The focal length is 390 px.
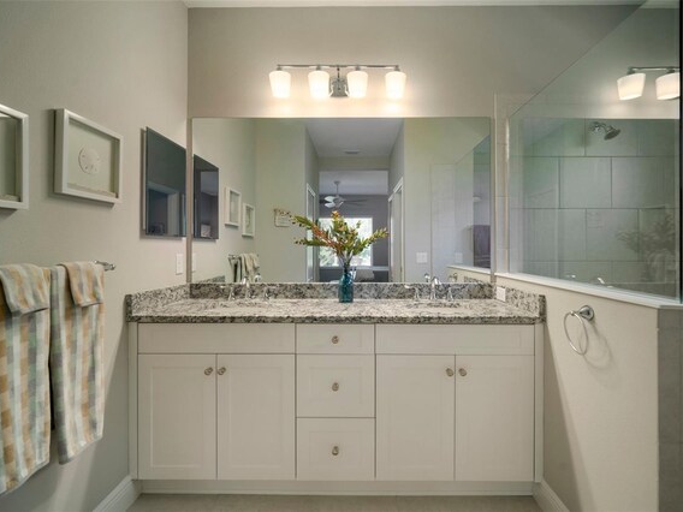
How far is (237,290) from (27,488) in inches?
48.8

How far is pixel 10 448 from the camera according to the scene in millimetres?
1067

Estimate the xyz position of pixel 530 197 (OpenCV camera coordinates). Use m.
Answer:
(1.03, -0.32, 2.09)

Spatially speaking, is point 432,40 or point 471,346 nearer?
point 471,346

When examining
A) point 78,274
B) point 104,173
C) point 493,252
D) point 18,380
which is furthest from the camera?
point 493,252

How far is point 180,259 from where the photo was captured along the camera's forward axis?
2248 millimetres

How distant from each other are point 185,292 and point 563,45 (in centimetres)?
261

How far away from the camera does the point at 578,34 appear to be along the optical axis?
2.22 metres

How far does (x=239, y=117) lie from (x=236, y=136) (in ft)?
0.37

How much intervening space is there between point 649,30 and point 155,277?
7.60 feet

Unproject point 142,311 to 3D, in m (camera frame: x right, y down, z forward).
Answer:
(-0.90, 0.25, 1.82)

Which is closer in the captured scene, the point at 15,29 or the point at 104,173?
the point at 15,29

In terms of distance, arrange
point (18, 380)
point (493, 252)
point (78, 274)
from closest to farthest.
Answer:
point (18, 380)
point (78, 274)
point (493, 252)

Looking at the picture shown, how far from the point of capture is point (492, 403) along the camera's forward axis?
1.71 metres

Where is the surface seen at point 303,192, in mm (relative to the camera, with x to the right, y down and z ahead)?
(-223, -378, 2351)

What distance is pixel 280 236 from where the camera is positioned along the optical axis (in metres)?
2.33

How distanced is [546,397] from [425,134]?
153 cm

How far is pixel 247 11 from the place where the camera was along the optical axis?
2296 mm

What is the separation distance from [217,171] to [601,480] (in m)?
2.32

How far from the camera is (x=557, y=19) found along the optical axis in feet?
7.30

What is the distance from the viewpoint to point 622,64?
4.98 ft

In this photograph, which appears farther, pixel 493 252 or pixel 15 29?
pixel 493 252

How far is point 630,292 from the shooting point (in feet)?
4.33
